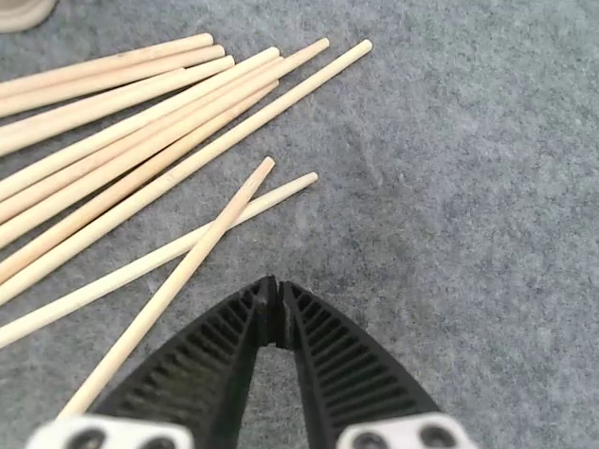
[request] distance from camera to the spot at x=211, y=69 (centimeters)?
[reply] approx. 17.3 centimeters
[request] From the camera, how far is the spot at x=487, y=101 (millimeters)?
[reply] approx. 218 millimeters
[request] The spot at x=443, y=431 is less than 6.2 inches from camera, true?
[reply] yes
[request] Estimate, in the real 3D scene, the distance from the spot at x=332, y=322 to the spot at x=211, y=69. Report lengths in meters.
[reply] approx. 0.116 meters
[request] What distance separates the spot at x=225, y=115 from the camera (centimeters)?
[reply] approx. 17.1 centimeters
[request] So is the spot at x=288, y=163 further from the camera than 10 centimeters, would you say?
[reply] yes
